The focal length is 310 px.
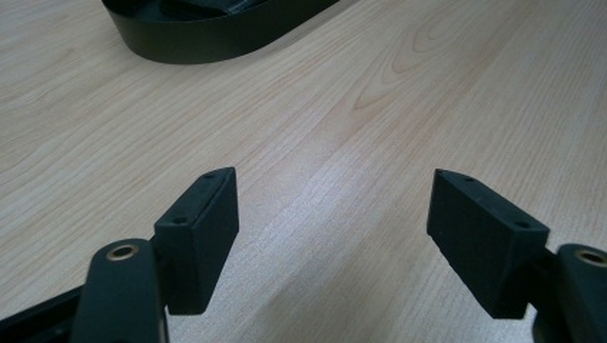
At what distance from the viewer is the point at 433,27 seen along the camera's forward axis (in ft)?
0.784

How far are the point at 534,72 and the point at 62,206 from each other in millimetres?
285

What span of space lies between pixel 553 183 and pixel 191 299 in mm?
166

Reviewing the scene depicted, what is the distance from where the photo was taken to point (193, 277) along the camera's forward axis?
0.070m

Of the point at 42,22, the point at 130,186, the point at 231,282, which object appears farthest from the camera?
the point at 42,22

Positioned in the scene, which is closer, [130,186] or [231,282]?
[231,282]

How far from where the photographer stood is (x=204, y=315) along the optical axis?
11.9 centimetres

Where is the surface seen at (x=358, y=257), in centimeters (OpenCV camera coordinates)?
(2.3, 3.6, 13.0)

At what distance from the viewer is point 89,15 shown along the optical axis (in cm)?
28.1

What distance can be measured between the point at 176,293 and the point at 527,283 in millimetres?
78

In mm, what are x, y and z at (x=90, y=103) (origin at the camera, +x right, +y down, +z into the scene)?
(-139, -45, 202)

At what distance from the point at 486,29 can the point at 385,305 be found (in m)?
0.225

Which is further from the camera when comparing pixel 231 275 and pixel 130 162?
pixel 130 162

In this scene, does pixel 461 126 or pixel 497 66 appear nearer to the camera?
pixel 461 126

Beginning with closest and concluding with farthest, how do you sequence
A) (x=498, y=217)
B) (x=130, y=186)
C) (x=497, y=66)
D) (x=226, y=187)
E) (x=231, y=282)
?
(x=498, y=217) < (x=226, y=187) < (x=231, y=282) < (x=130, y=186) < (x=497, y=66)

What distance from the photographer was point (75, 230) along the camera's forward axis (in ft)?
0.472

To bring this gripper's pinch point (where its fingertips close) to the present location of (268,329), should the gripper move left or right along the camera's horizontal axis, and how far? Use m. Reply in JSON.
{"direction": "left", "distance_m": 0.023}

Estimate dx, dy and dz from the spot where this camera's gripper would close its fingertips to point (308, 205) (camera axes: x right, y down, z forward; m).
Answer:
(-0.007, 0.008, 0.033)

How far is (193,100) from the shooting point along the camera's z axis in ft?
0.651

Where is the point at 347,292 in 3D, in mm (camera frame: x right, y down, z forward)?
(17, 47, 121)

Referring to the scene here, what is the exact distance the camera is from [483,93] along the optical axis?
7.46 inches

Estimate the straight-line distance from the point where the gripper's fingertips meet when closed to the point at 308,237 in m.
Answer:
0.033

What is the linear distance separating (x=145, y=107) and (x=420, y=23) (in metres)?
0.213

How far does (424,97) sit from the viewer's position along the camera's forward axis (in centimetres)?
19.0

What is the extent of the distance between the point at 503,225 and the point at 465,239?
15 mm

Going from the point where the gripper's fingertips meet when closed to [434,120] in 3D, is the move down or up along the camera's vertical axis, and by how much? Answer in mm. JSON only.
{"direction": "up", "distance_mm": 37}

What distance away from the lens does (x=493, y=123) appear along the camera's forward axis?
0.569 feet
